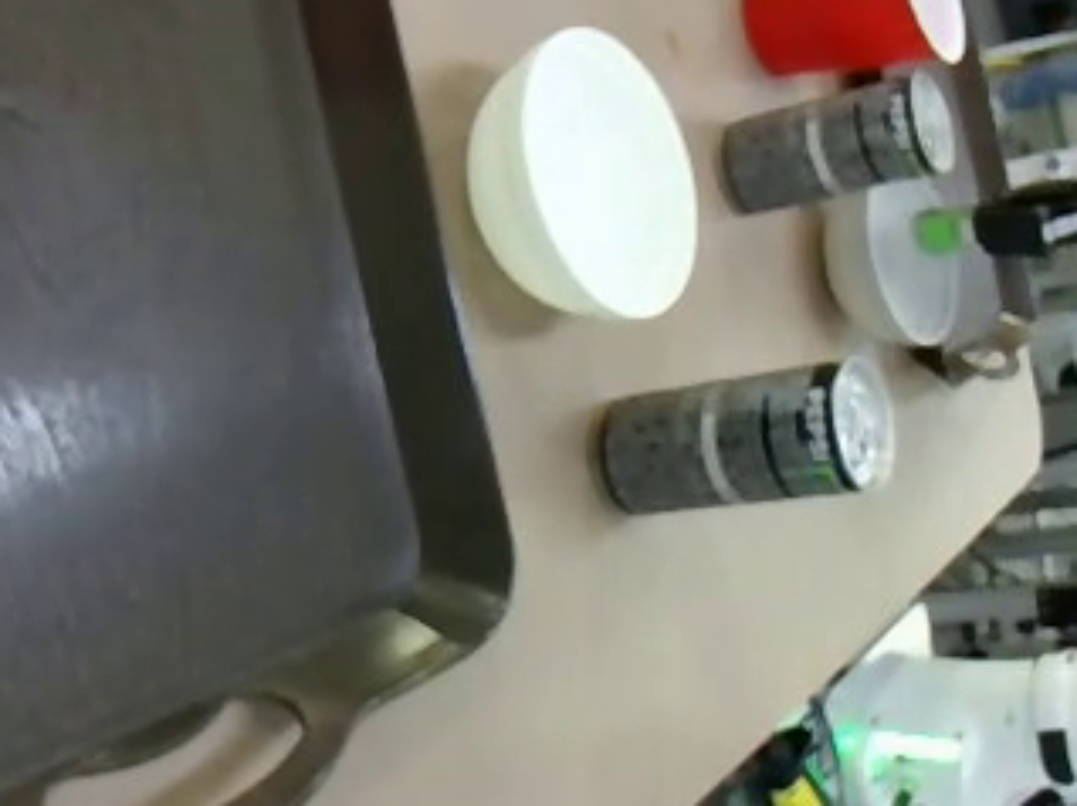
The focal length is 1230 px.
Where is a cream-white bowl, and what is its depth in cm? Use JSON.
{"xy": [587, 174], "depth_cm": 43.8}
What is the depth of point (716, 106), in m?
0.637
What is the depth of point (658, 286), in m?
0.467
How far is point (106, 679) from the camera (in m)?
0.312
